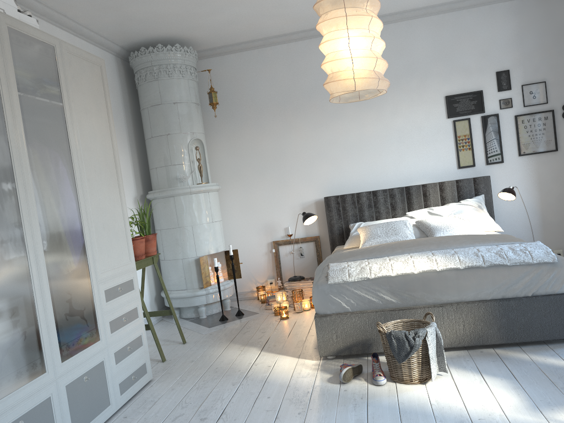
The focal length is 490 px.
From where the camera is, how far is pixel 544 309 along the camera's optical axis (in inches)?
117

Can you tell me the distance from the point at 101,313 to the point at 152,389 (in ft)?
2.24

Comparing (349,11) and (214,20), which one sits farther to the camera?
(214,20)

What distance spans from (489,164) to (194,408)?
383cm

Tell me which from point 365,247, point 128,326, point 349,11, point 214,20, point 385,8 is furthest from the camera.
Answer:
point 385,8

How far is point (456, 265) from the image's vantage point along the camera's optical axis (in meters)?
3.07

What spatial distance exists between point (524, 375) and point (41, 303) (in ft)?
8.26

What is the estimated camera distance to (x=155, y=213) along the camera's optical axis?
16.4 feet

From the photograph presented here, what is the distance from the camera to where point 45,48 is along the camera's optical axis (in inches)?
161

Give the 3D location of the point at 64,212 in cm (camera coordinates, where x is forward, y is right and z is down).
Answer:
(335, -149, -6)

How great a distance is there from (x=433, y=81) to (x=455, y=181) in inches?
42.0

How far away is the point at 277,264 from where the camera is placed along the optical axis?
5447 mm

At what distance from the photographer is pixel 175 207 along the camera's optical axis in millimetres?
4843

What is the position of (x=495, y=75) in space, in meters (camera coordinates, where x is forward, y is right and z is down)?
(4.96, 2.17, -1.47)

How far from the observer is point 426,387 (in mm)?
2653

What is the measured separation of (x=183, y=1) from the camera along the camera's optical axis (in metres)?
4.02

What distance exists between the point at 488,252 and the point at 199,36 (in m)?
3.46

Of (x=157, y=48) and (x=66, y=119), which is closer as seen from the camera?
(x=66, y=119)

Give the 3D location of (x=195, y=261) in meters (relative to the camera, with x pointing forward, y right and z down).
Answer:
(4.88, -0.86, 0.41)

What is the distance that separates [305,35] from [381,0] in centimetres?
90

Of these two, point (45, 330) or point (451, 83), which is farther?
point (451, 83)

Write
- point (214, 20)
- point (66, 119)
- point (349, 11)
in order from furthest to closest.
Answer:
point (214, 20) > point (66, 119) > point (349, 11)

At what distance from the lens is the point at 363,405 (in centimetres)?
255
